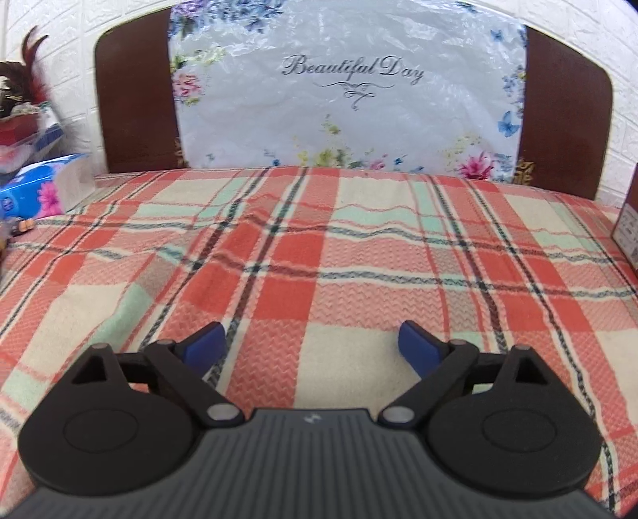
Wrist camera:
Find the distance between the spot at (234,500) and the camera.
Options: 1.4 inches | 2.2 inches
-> 1.4 inches
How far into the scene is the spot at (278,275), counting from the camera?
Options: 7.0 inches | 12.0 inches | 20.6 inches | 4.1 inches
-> 7.0 inches
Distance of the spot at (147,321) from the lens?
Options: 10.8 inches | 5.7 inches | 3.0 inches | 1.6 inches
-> 5.7 inches
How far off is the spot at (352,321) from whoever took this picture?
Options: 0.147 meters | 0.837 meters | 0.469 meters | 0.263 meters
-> 0.147 meters
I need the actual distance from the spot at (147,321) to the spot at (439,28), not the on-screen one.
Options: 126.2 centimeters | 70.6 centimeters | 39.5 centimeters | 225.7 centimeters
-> 39.5 centimeters
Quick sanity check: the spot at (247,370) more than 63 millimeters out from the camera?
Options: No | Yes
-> Yes
